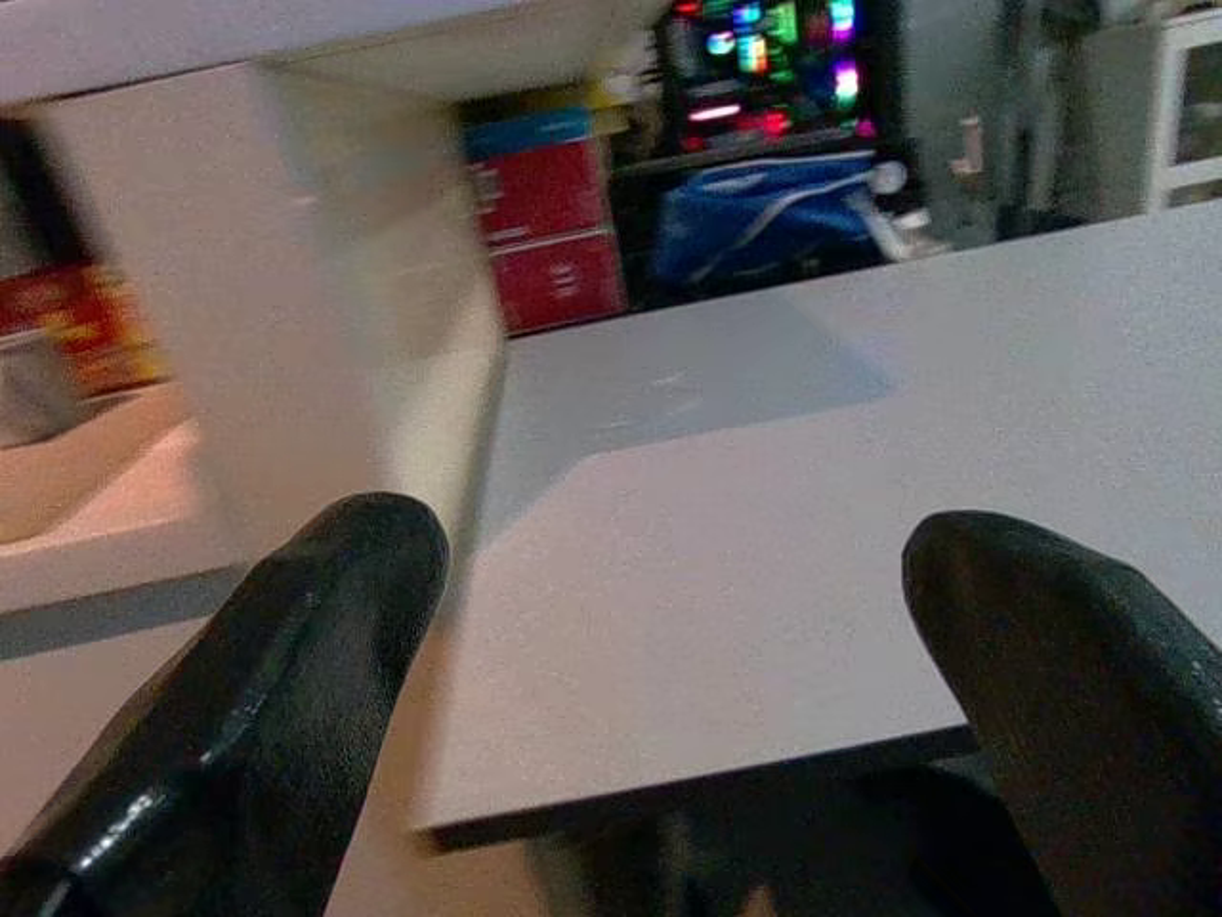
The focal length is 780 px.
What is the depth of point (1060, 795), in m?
0.073
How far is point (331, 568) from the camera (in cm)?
7.6
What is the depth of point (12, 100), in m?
0.321
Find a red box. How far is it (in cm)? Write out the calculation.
Location: (562, 281)
Endpoints: (500, 293), (618, 271)
Size in pixels = sqrt((618 - 500)^2 + (293 - 271)^2) = 120 px
True size: about 13.4 cm
Distance = focal length * true size / size in pixels = 780 * 13.4 / 120 = 87.1 cm
